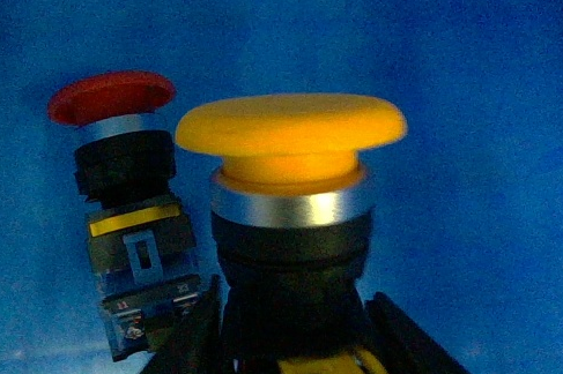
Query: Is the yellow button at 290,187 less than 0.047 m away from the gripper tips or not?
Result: Yes.
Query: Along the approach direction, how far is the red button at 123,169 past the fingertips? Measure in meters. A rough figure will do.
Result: 0.05 m forward.
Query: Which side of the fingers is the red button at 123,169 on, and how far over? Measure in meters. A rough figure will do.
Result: Roughly 0.05 m to the left for the red button at 123,169.
